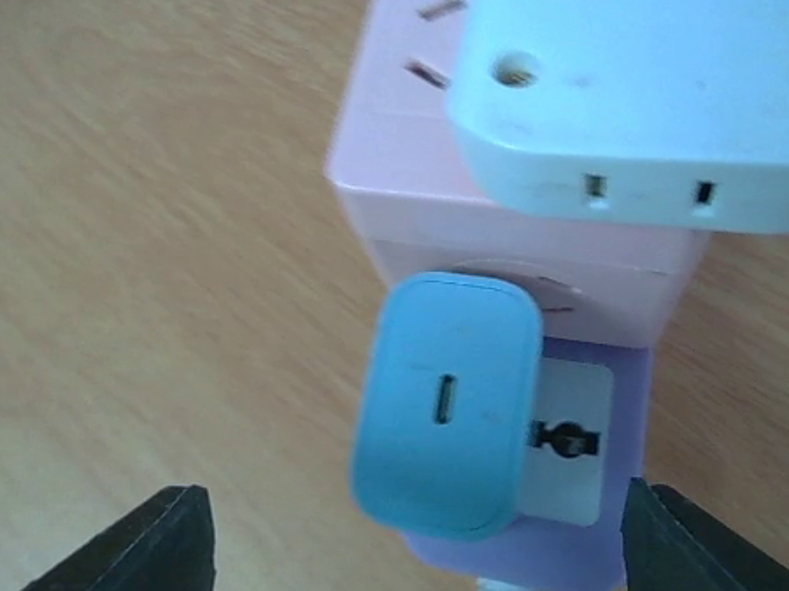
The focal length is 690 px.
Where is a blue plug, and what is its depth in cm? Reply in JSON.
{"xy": [442, 437], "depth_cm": 10.9}
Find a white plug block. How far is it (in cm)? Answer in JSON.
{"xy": [703, 48], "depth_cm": 8.2}
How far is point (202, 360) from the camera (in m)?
0.203
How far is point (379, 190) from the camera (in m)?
0.103
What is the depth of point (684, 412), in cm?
17.2
